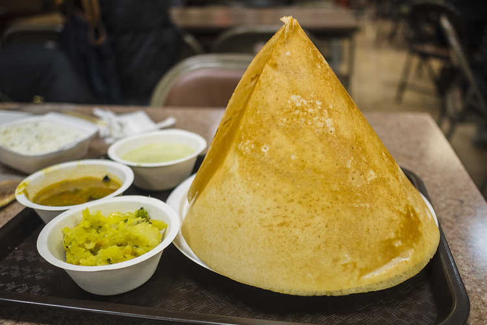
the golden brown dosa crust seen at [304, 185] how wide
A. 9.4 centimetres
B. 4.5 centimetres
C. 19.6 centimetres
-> C.
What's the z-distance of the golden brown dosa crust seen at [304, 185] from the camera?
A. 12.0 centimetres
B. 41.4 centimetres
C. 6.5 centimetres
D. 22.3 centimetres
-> B.
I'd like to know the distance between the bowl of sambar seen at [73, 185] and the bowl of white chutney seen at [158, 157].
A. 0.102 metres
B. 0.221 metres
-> A.
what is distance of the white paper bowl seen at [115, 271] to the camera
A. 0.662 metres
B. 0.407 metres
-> B.
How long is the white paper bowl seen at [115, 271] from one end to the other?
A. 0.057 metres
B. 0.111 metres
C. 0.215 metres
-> B.
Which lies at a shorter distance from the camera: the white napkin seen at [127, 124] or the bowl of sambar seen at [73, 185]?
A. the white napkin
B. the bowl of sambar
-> B.
